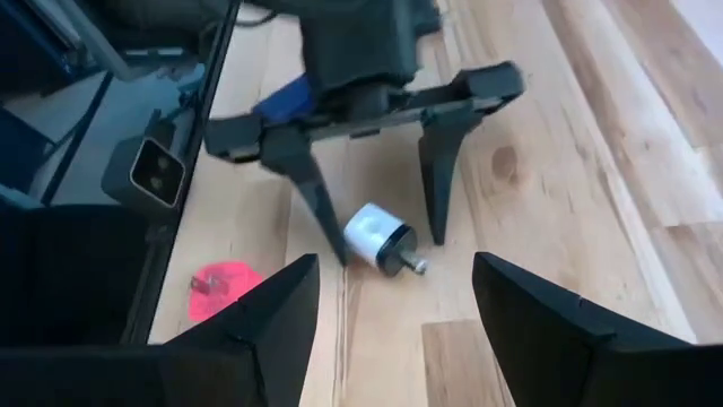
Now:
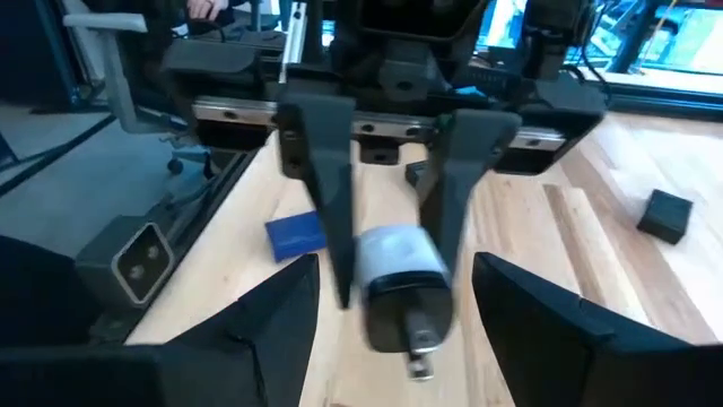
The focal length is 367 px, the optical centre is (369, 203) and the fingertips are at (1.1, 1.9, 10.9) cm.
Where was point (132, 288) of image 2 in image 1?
[159, 196]
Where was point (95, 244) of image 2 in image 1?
[110, 171]
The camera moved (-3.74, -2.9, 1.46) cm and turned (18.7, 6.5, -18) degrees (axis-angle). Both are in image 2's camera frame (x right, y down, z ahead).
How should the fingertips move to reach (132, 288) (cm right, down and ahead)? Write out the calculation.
Match in image 1: (159, 196)
Lens distortion: small
With the camera's turn undone = (159, 196) rotated by (-18.7, -6.5, 18) degrees = (90, 242)
Disparity in y = 242 - 288 = -46 px
Pixels from centre = 242 - 203 = 39 px
Depth = (focal length * move down - pixels from centre * move ahead) / disparity = (367 * (-2.9) - 39 * 1.46) / (-46) = (-1064.3 - 56.94) / (-46) = -1121.24 / (-46) = 24.4 cm
Right of the camera ~ -16.0 cm
Down from the camera ~ 5.7 cm
Offset = (right, down, depth) - fingertips = (-16.0, 5.7, 24.4) - (1.1, 1.9, 10.9) = (-17.1, 3.8, 13.5) cm
Between the fingers? no
